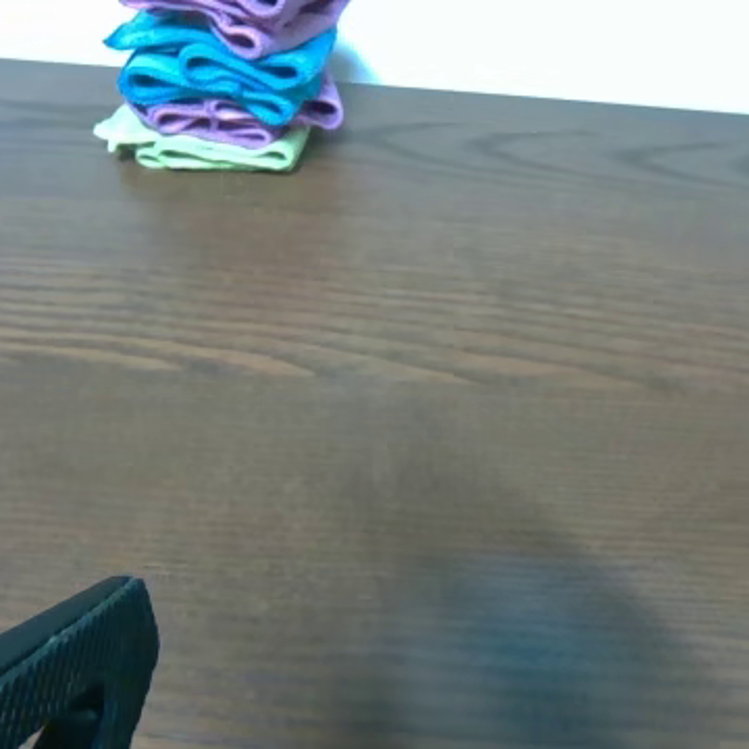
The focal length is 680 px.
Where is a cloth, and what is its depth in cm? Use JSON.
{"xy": [165, 152], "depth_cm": 43.7}
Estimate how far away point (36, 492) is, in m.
0.262
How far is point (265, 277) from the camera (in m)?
0.370
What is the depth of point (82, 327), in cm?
33.1
